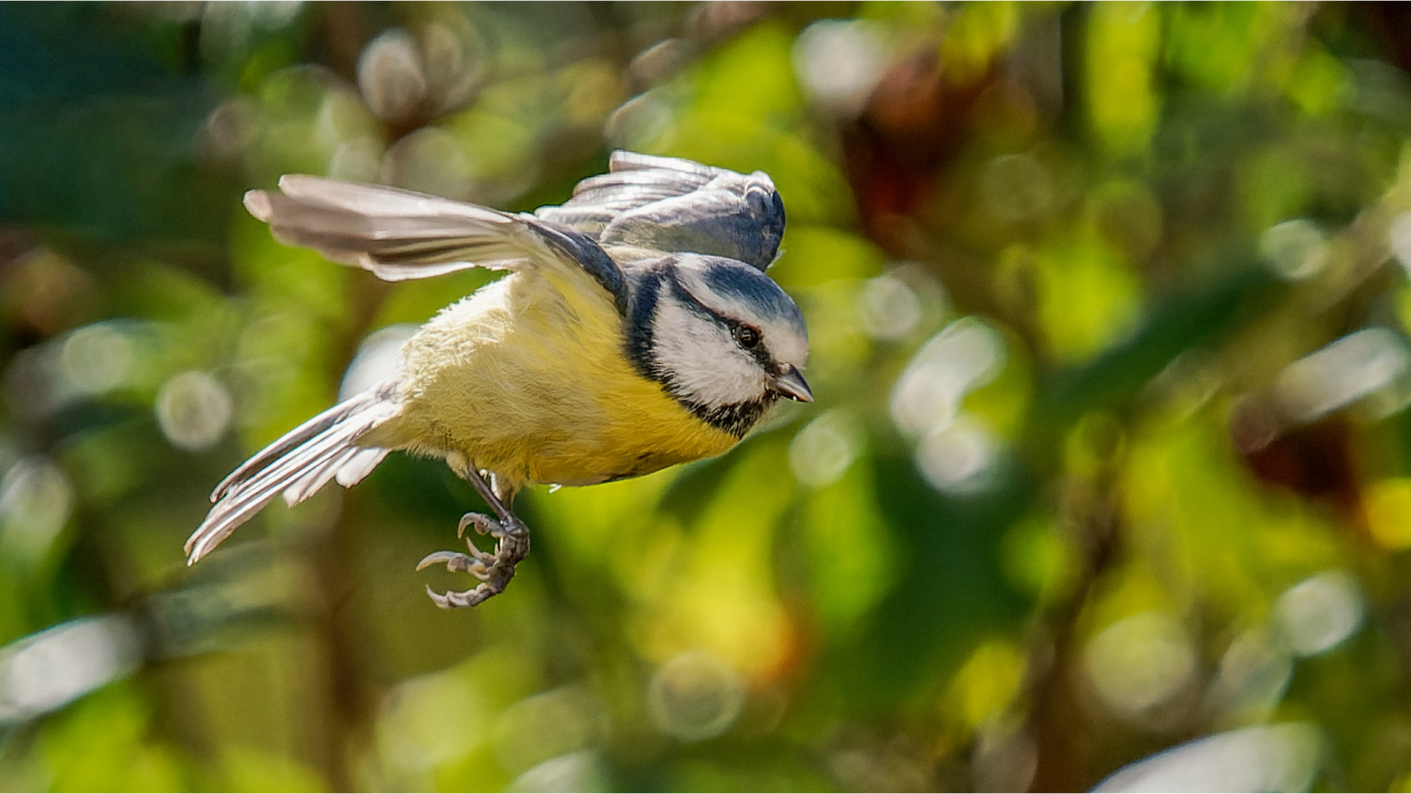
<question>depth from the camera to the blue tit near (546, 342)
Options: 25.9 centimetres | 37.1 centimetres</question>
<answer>37.1 centimetres</answer>
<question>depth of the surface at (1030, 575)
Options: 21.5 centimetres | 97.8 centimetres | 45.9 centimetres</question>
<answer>45.9 centimetres</answer>
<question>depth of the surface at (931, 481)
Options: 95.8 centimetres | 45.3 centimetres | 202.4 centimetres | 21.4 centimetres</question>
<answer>45.3 centimetres</answer>
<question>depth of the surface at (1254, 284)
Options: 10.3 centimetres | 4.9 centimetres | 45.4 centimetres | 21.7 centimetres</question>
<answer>45.4 centimetres</answer>
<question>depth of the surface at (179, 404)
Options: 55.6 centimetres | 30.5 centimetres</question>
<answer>55.6 centimetres</answer>
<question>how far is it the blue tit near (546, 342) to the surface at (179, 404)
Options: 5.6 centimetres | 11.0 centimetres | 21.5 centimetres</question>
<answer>21.5 centimetres</answer>
